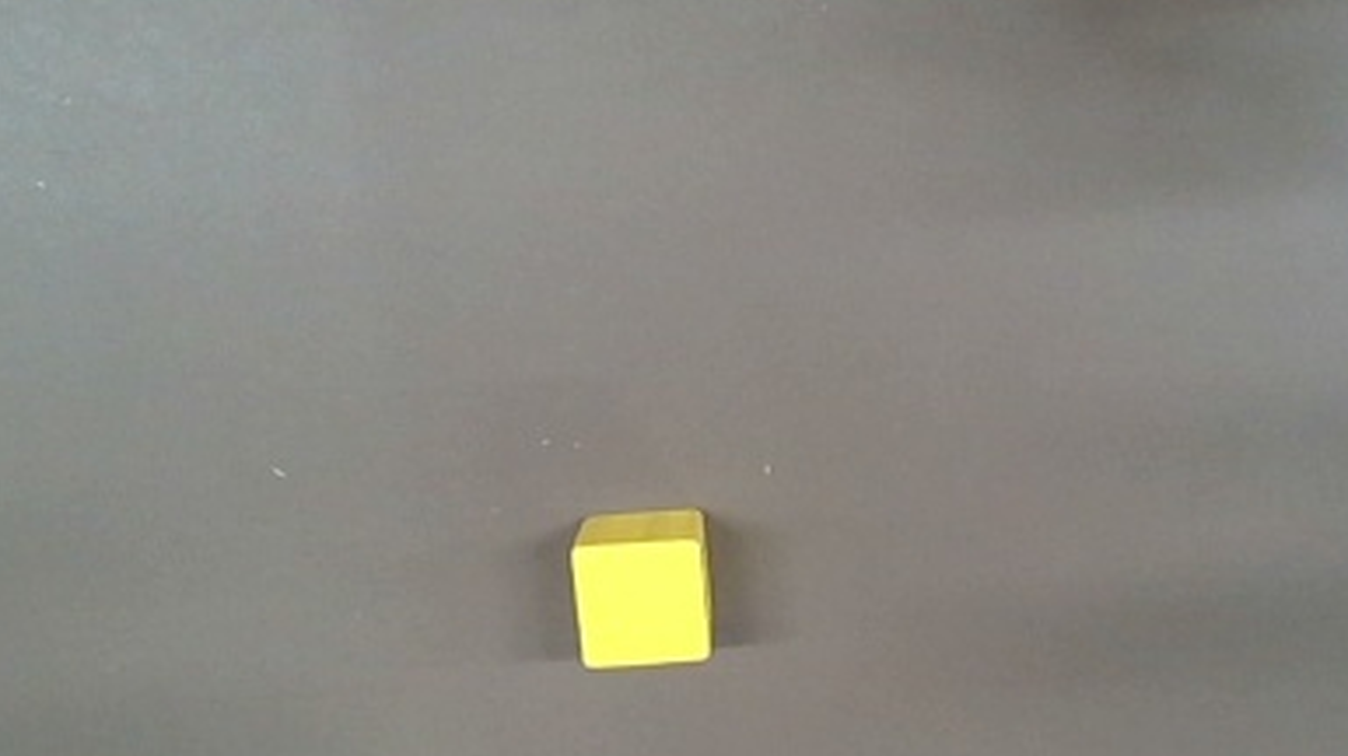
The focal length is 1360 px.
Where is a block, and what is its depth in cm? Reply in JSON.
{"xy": [642, 589], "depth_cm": 51.3}
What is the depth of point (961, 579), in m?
0.571
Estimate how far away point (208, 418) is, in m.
0.553
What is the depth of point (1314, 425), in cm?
56.0
